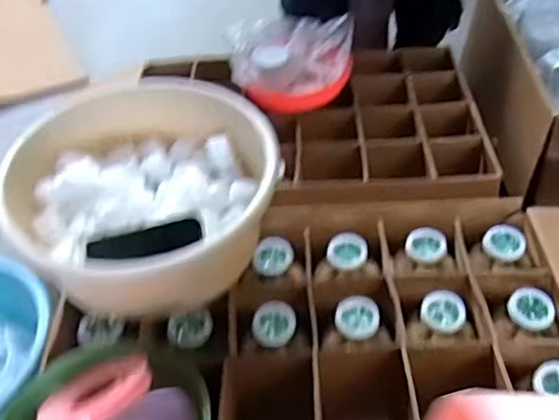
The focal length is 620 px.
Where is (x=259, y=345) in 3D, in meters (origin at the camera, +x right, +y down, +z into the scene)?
(-0.027, 0.180, 0.822)

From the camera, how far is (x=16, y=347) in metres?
0.990

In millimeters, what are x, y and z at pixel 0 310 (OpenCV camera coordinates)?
(-461, 166, 1032)

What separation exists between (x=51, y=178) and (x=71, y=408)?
1.057 feet

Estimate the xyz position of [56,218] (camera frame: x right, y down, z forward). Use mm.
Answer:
(-295, 11, 827)

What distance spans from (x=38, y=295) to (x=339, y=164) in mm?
519

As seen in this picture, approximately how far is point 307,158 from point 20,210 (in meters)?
0.460

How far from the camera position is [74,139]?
0.888 m

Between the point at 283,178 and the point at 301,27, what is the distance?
15.55 inches

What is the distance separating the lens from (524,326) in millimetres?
777

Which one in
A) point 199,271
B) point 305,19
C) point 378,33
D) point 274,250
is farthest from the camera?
point 378,33

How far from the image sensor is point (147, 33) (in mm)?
2316

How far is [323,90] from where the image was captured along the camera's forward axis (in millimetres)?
1182

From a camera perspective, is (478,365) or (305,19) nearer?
(478,365)

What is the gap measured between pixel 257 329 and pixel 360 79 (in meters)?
0.625

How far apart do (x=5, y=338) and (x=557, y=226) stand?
0.858 m

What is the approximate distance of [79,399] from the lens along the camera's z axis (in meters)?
0.681

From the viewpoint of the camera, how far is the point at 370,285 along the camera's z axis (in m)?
0.832

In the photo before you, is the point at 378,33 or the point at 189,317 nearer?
the point at 189,317

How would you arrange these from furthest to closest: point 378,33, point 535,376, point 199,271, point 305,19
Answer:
point 378,33 → point 305,19 → point 199,271 → point 535,376

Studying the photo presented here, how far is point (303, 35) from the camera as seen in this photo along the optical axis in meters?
1.224

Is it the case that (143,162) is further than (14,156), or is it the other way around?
(143,162)

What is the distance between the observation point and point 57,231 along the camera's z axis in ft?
2.703
